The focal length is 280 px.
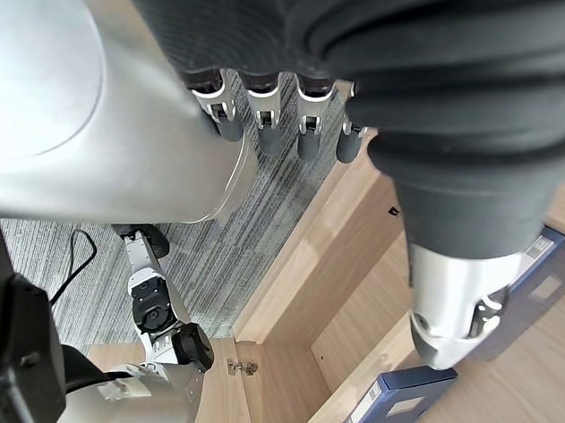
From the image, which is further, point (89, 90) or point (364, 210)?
point (364, 210)

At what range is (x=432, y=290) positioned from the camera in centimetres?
6.8

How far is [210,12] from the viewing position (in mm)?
64

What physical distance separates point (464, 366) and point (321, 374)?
47.5cm

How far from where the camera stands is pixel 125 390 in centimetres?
27.2

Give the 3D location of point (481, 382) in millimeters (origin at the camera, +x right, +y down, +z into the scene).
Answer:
(473, 408, 637)

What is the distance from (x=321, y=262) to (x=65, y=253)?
66.9 centimetres

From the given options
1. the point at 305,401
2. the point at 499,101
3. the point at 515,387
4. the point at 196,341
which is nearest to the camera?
the point at 499,101

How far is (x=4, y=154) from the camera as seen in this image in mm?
89

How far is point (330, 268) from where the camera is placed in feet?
2.94

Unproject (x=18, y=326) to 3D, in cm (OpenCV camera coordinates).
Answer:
(-14.7, 6.4, 15.4)

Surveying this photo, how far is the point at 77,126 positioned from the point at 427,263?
0.12 m

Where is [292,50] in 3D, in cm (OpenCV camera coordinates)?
(0.2, -3.7, 6.6)

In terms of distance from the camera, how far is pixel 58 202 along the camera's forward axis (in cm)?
10.9

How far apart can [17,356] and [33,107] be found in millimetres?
135

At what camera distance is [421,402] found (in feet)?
2.08

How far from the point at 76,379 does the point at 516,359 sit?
81.4 cm

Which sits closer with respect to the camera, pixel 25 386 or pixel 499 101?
pixel 499 101

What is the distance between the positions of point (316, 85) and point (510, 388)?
815mm

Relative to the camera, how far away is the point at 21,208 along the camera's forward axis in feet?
0.34

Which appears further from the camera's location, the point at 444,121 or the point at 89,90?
the point at 89,90

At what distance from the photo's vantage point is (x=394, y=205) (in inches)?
33.22

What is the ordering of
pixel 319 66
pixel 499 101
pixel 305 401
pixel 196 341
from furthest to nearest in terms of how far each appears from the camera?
pixel 305 401 > pixel 196 341 > pixel 319 66 > pixel 499 101
